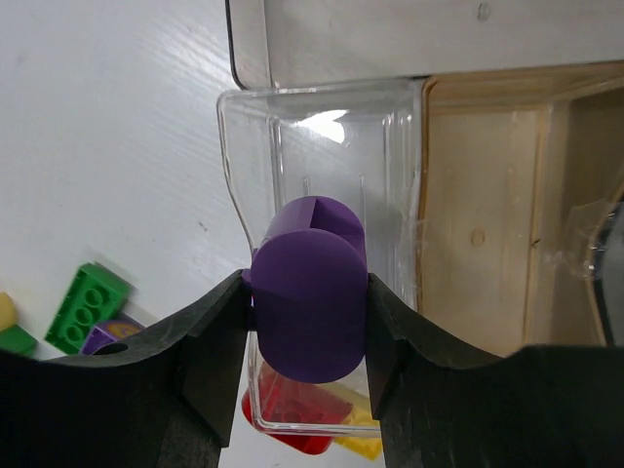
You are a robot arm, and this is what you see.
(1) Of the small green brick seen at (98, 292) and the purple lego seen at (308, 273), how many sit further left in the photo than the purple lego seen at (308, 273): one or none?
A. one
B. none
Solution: A
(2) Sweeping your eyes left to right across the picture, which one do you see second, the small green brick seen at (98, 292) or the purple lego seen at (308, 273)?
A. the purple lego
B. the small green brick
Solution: A
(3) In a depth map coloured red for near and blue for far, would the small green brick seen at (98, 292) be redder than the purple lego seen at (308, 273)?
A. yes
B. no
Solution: B
